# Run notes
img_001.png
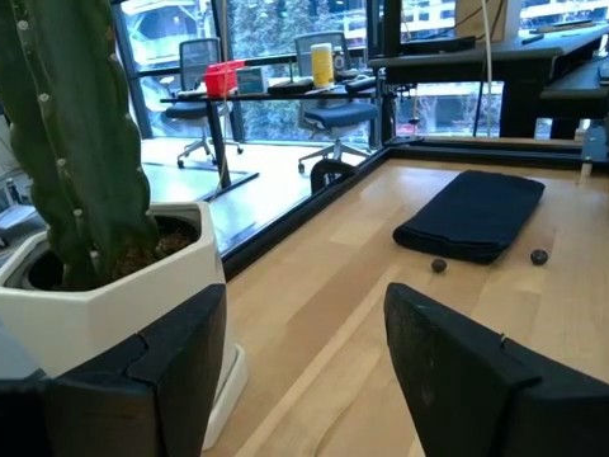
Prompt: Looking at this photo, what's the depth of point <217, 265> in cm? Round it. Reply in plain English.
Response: I'd estimate 27 cm.

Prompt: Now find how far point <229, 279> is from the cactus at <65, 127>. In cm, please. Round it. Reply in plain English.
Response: Approximately 28 cm.

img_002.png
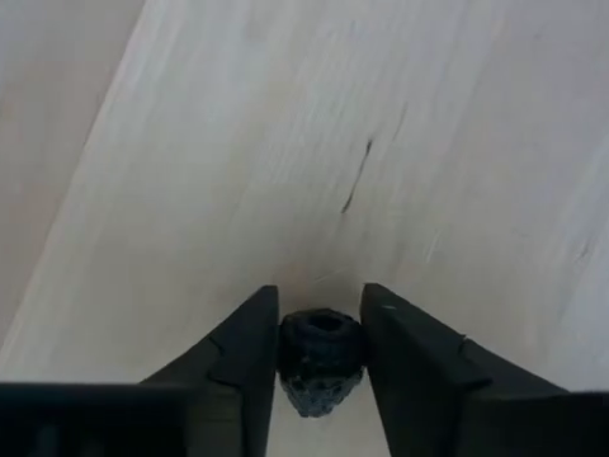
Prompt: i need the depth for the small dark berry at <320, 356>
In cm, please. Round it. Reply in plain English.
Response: 9 cm from the camera.

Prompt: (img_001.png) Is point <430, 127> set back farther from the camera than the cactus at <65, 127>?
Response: yep

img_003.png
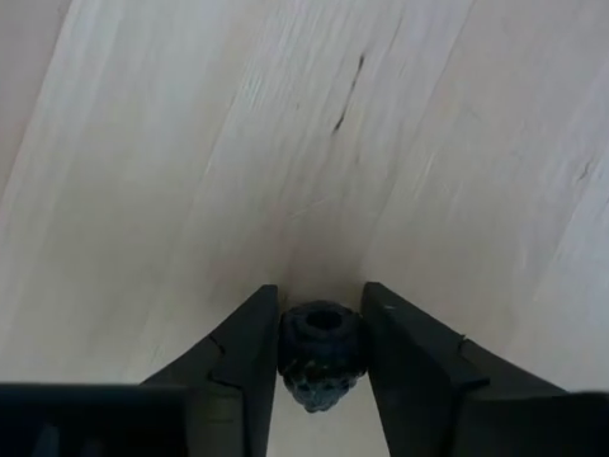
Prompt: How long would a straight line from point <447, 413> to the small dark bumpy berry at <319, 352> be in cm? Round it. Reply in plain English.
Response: Roughly 3 cm in a straight line.

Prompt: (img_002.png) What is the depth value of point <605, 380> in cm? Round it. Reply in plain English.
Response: It's about 11 cm away.

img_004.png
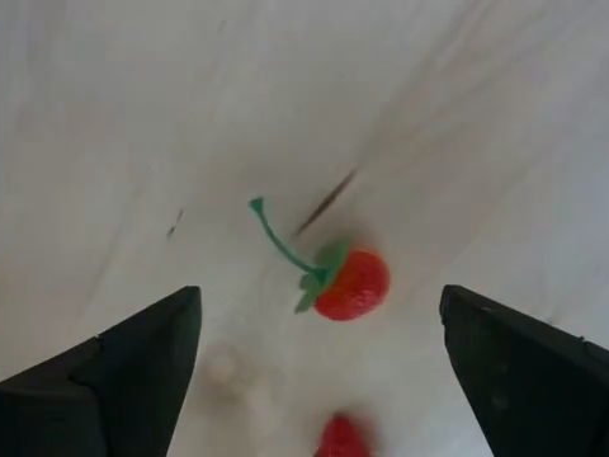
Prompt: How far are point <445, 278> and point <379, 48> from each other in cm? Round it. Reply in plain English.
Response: Somewhere around 8 cm.

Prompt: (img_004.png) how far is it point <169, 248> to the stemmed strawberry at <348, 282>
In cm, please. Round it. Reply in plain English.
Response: Roughly 6 cm in a straight line.

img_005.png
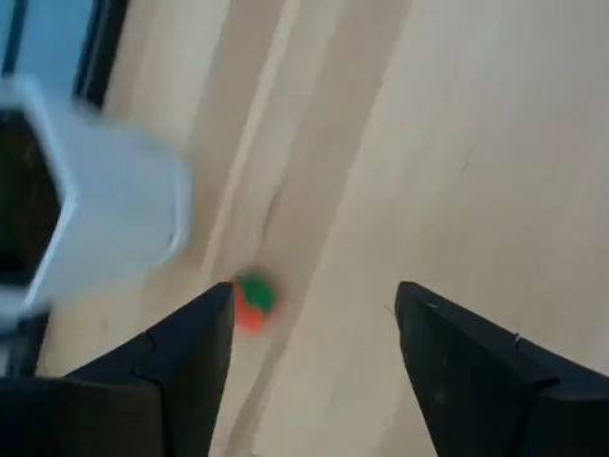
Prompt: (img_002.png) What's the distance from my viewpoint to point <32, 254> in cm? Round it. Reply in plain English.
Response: I'd say 10 cm.

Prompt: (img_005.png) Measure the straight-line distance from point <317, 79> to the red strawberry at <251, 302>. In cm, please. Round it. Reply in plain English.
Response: Close to 17 cm.

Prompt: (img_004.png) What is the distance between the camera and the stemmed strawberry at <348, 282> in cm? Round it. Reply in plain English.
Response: The depth is 14 cm.

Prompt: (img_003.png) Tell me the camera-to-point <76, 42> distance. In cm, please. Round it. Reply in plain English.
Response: It's 9 cm away.

